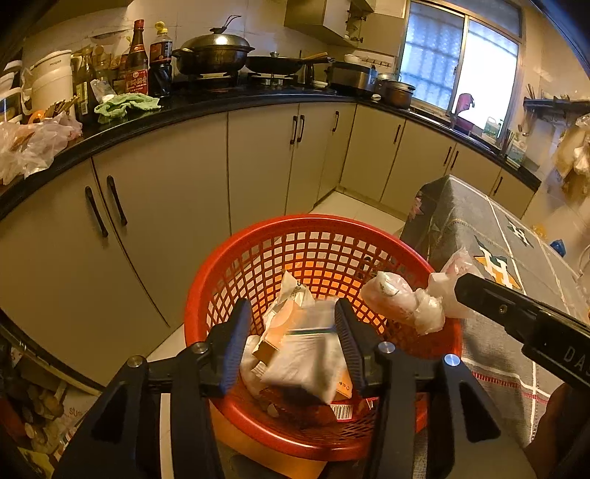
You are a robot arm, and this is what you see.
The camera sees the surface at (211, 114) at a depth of 50.7 cm.
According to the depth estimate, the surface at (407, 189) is 144.8 cm from the camera.
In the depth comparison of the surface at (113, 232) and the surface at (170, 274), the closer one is the surface at (113, 232).
